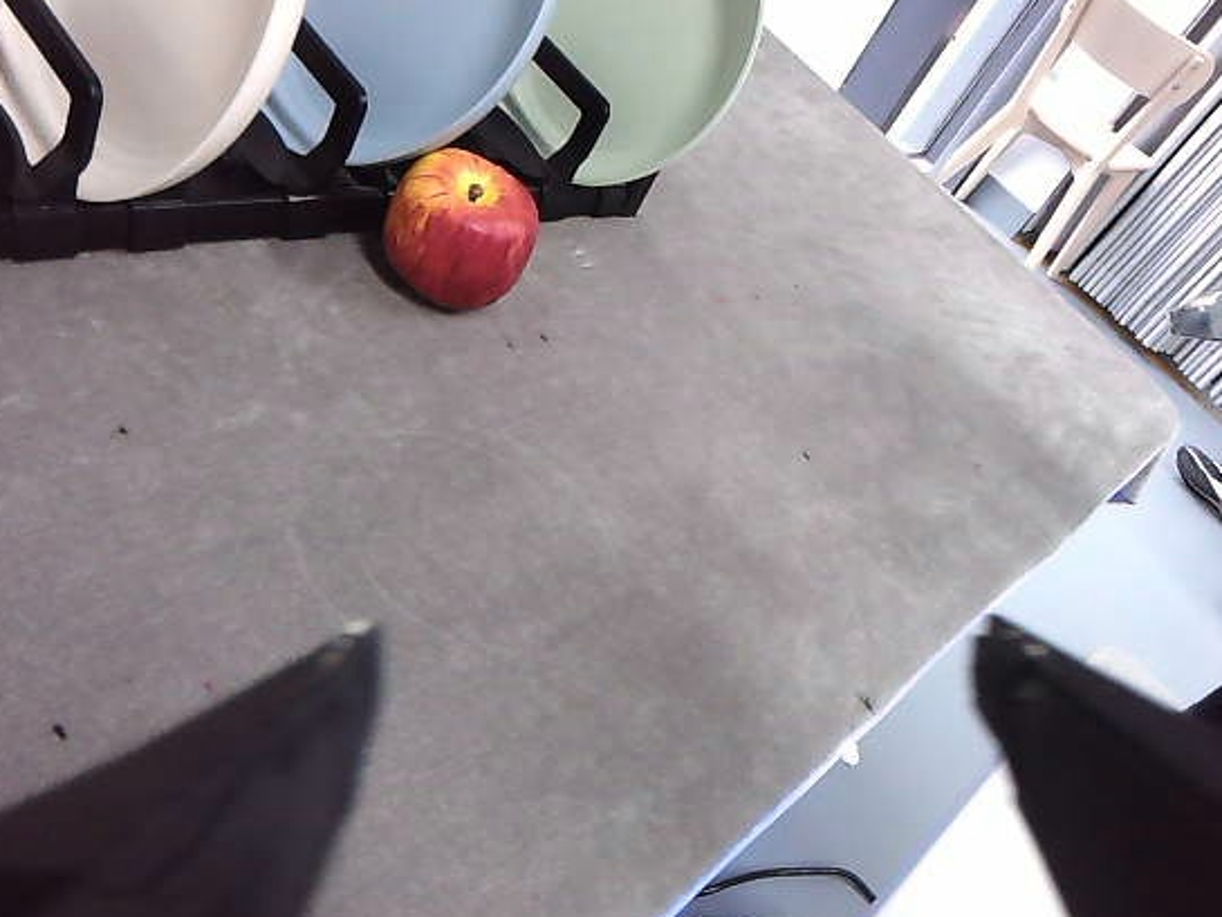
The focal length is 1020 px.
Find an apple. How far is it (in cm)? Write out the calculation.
Position in the image: (465, 223)
Endpoints: (393, 198), (525, 265)
Apparent size = √((525 − 393)² + (265 − 198)²) = 148 px
Physical size ≈ 6.8 cm
Distance = focal length × physical size ÷ apparent size = 1020 × 6.8 ÷ 148 = 46.9 cm
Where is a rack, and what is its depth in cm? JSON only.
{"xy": [16, 209], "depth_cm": 39.7}
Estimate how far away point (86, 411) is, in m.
0.376
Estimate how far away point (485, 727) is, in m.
0.367
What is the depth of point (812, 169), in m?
0.897
